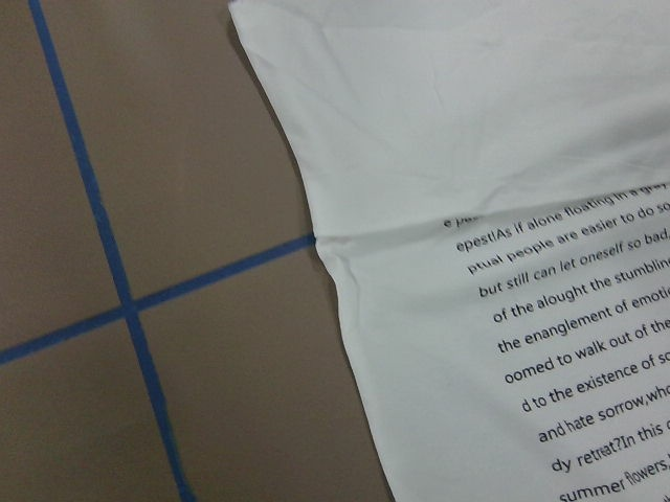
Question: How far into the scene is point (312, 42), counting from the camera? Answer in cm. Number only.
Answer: 44.4

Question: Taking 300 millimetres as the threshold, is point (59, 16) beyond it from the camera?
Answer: Yes.

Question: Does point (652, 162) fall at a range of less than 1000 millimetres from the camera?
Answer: Yes.

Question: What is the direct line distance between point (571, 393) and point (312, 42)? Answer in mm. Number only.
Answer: 365

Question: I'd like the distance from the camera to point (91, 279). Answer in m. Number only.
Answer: 0.371

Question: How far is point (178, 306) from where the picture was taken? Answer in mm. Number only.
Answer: 368

